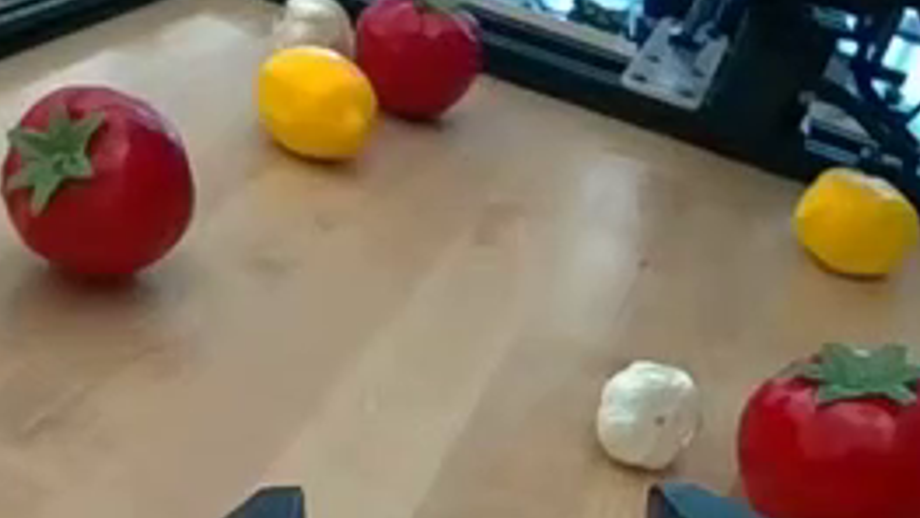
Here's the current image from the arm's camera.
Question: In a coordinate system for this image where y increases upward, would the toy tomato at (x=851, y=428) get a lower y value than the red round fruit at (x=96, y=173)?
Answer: Yes

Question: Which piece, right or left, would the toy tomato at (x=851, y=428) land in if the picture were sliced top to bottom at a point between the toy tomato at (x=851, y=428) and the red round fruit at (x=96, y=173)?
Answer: Right

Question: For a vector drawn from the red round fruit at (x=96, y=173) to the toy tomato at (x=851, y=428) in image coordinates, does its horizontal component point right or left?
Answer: Right

